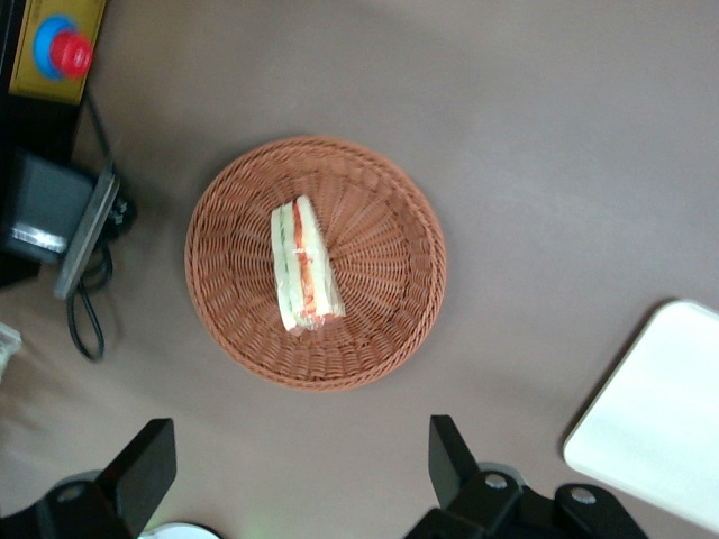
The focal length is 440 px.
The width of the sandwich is 5.8 cm.
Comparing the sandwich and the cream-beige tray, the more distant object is the cream-beige tray.
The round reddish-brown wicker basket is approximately 29.3 cm in width.
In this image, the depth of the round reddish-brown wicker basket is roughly 50.2 cm.
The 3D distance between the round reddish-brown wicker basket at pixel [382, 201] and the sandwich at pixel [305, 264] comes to 12.5 cm.
